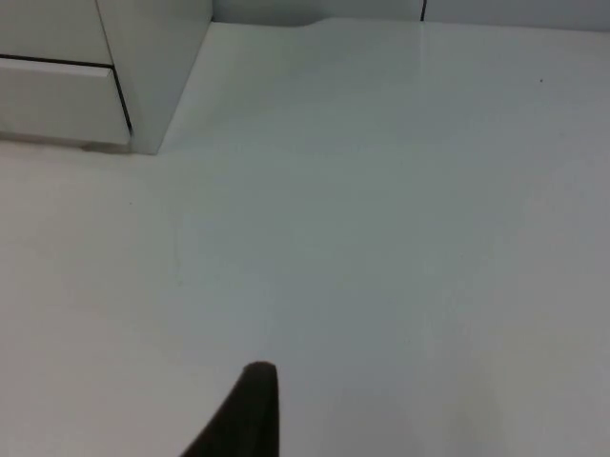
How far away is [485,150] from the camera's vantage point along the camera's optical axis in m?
0.57

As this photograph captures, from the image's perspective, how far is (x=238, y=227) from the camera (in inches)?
19.83

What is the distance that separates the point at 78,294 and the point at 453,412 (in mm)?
293

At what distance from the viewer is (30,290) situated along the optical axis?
0.46 meters

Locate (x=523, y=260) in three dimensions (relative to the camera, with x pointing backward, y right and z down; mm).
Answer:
(-483, 182, 12)

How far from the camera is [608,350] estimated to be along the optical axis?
0.43 m

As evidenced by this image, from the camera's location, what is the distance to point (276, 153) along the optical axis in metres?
0.57

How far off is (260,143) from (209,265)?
6.18 inches

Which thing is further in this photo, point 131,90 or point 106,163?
point 106,163

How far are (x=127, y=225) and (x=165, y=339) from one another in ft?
0.41

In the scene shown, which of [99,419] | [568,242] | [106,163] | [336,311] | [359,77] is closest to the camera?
[99,419]

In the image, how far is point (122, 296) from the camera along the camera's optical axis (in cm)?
45.5

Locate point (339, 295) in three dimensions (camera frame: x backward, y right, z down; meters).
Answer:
(-0.458, 0.028, 0.040)

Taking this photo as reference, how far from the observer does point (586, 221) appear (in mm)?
513

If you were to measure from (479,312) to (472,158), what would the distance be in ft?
0.60

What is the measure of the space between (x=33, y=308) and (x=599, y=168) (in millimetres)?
513

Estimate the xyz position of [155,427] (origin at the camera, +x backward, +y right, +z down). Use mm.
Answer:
(-387, -98, 121)

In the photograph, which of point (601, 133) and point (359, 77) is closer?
point (601, 133)

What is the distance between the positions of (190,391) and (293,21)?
0.51 metres

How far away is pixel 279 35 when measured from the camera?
0.70m

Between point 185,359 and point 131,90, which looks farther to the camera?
point 131,90

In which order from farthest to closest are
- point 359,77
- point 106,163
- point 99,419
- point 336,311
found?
1. point 359,77
2. point 106,163
3. point 336,311
4. point 99,419

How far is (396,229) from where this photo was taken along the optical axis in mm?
504
